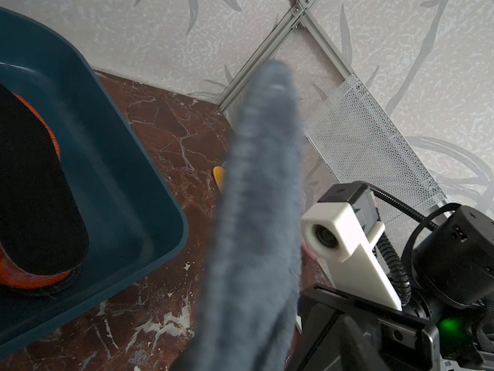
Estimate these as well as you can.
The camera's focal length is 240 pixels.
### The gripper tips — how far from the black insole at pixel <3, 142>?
It measures 338 millimetres.

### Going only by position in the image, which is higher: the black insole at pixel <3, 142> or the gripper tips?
In the image, the black insole at pixel <3, 142> appears higher than the gripper tips.

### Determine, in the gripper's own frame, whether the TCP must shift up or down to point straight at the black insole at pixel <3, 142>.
Move up.

